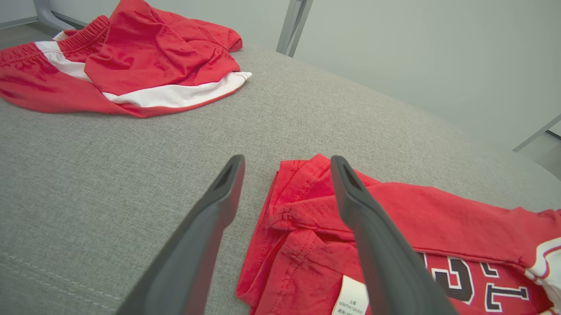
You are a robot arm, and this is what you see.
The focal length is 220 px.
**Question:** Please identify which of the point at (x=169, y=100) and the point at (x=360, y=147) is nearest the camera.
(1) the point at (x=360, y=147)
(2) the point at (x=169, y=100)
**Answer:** (2)

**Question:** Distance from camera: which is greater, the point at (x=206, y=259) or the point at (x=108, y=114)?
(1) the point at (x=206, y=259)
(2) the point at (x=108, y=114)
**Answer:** (2)

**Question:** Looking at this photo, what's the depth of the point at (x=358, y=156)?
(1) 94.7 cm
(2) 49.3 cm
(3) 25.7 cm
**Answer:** (3)

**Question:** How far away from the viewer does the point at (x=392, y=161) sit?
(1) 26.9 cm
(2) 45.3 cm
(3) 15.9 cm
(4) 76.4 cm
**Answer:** (1)

